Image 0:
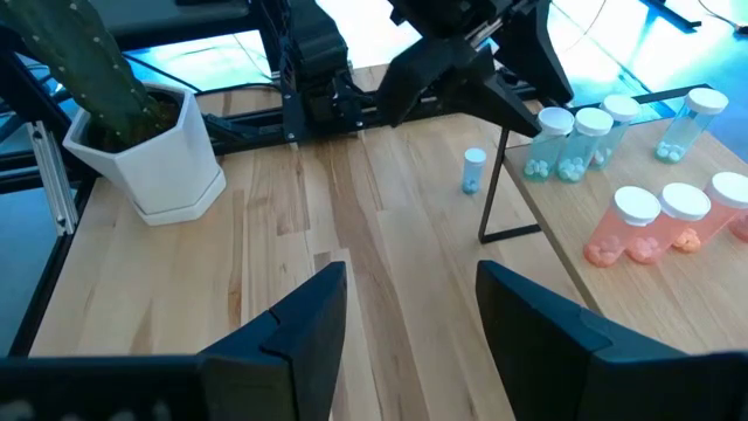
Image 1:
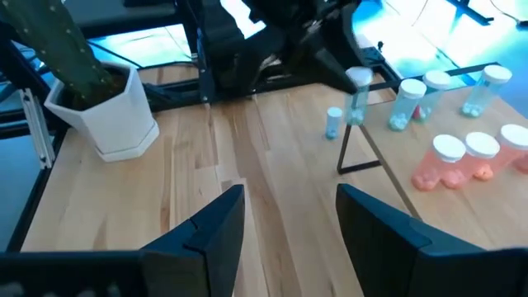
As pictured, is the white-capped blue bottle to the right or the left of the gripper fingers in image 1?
right
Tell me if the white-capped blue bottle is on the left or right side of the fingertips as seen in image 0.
right
